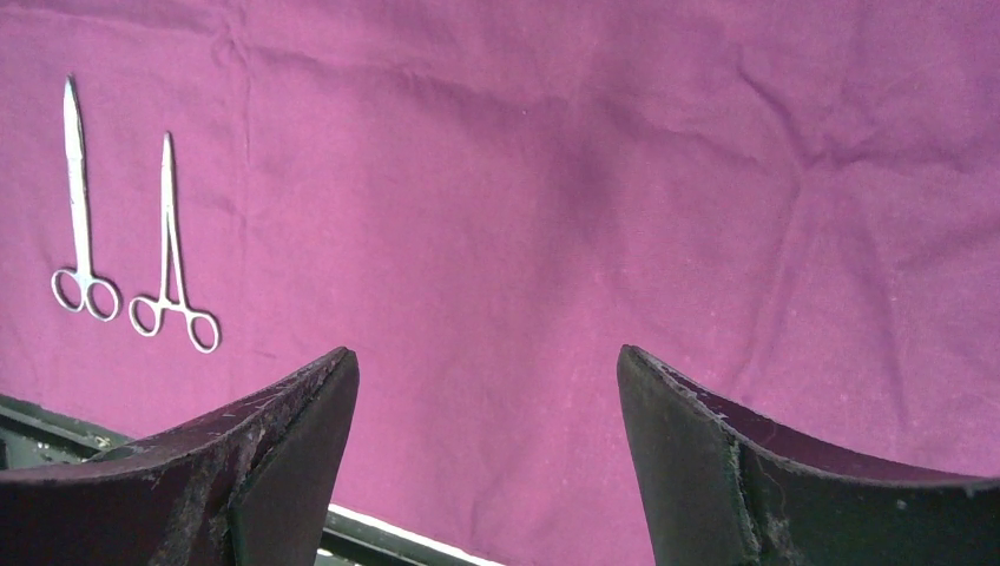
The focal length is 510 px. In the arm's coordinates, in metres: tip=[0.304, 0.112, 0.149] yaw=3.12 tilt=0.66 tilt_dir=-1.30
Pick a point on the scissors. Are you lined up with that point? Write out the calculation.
Scissors: at (160, 303)
Going straight down, the gripper lands at: (544, 268)
Error right in the image ~ -0.257 m
Error up in the image ~ -0.039 m
Image right, in the arm's axes = (cos(yaw), sin(yaw)) = (cos(3.12), sin(3.12)) = (-1.000, 0.022)
Image up, in the arm's axes = (-sin(yaw), cos(yaw)) = (-0.022, -1.000)
Move = error right * image right + error up * image up = -0.257 * (-1.000, 0.022) + (-0.039) * (-0.022, -1.000) = (0.258, 0.033) m
Goal = tip + move = (0.304, 0.112) + (0.258, 0.033) = (0.562, 0.145) m
Length of the move = sqrt(0.258**2 + 0.033**2) = 0.260 m
Lined up (within 0.02 m)? 0.260 >= 0.02, so no
